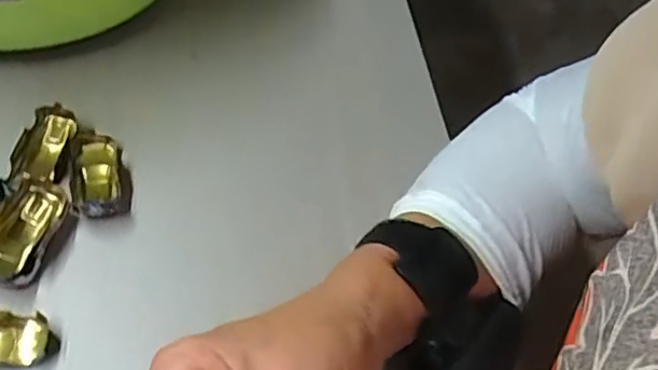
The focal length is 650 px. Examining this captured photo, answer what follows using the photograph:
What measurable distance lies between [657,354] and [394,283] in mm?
99

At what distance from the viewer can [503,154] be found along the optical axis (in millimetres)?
359

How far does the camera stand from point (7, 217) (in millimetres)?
369

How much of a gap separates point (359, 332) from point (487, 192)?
0.125 m

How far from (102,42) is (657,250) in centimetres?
40.2

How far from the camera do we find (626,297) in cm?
26.8

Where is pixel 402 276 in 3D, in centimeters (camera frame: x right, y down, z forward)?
(3.1, 3.9, 27.8)

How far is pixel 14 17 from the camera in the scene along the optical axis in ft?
1.375

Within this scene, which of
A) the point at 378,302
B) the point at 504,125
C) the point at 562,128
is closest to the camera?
the point at 378,302

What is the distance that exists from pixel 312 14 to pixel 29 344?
1.130 feet

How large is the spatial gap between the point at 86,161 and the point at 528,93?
274mm

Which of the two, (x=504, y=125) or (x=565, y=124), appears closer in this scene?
(x=565, y=124)

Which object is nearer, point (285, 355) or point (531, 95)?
point (285, 355)

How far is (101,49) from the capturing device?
49.5 centimetres

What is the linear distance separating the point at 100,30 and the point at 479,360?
0.350 meters

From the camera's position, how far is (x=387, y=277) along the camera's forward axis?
27.3 cm

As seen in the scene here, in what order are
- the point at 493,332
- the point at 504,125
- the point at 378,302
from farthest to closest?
the point at 504,125 → the point at 493,332 → the point at 378,302

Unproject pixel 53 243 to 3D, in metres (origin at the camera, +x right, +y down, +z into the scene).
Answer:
(-0.159, 0.034, 0.368)

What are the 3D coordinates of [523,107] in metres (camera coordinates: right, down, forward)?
(0.113, -0.045, 0.388)

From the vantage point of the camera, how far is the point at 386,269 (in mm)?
278

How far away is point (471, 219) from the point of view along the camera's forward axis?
1.054ft

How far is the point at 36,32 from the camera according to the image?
1.430 ft

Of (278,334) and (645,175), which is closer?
(278,334)
